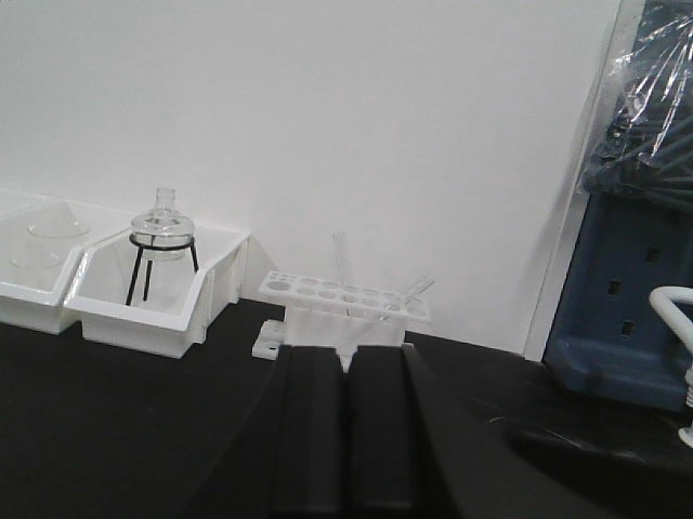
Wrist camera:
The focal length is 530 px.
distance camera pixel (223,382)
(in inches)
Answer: 24.6 inches.
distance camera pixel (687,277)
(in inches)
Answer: 28.2 inches.
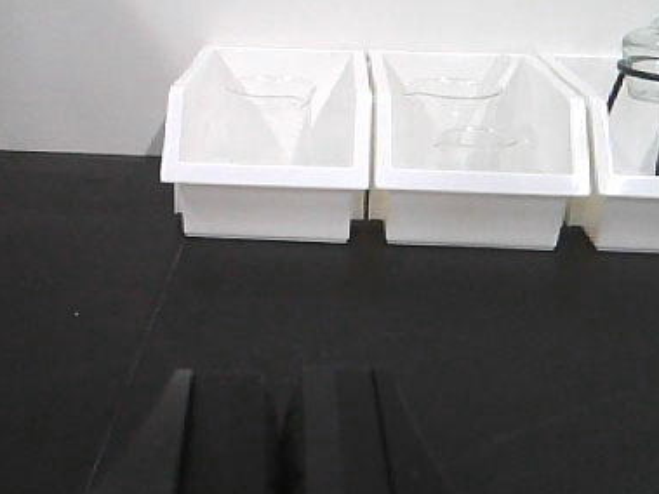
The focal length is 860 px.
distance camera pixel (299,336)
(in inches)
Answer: 20.5 inches.
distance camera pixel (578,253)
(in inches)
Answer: 25.8 inches.
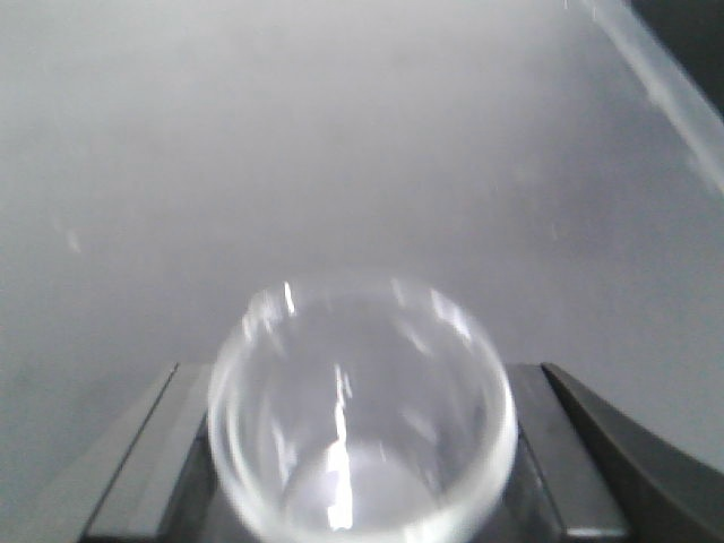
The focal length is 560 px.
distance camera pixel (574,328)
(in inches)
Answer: 6.5 inches.
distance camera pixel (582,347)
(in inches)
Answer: 6.3 inches.
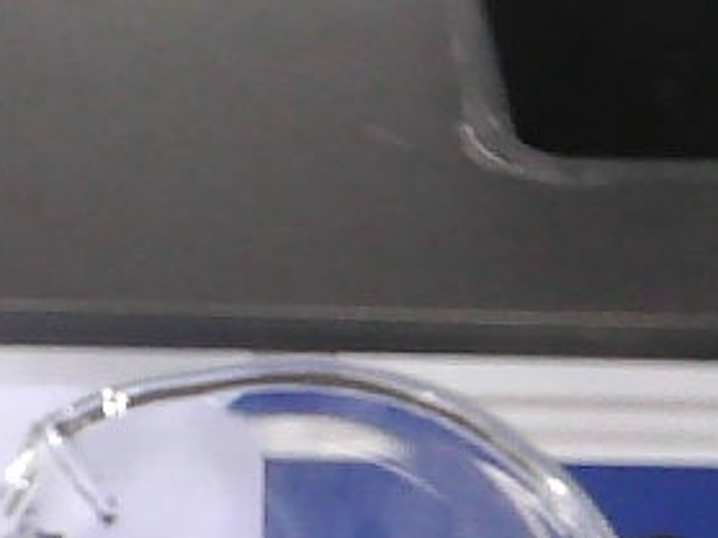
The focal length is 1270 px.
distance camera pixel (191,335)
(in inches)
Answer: 21.4 inches.
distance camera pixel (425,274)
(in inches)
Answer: 22.4 inches.
